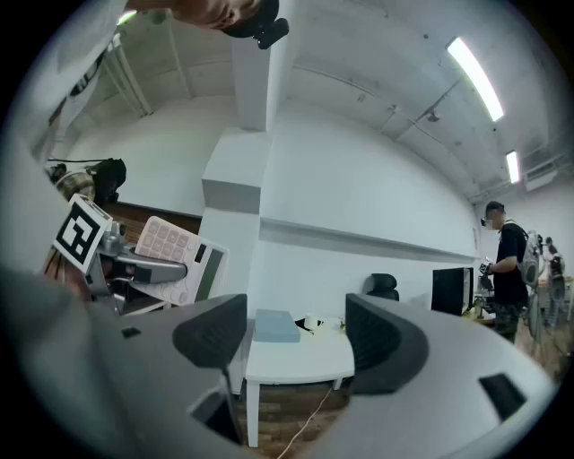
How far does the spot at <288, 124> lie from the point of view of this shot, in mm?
Around 1211 millimetres

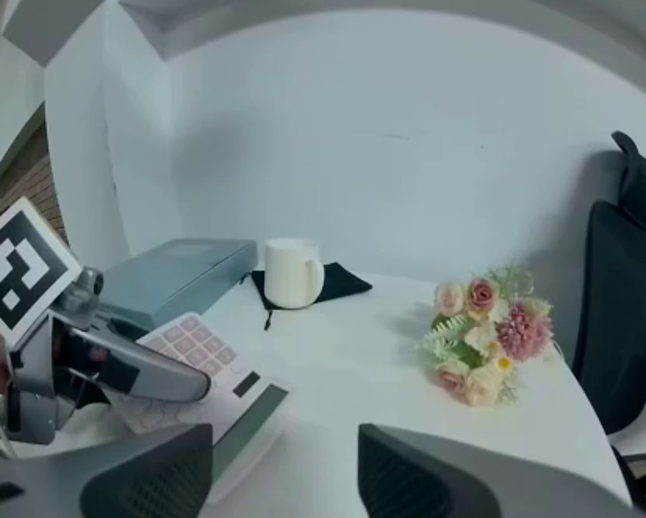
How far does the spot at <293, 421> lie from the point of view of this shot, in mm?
Around 178 millimetres

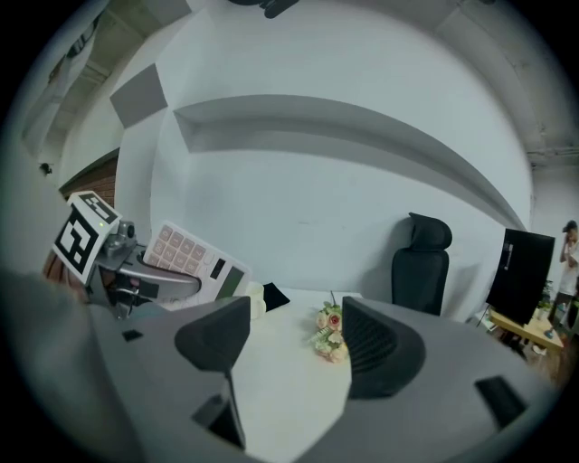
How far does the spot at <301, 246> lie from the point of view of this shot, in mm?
Around 585 millimetres

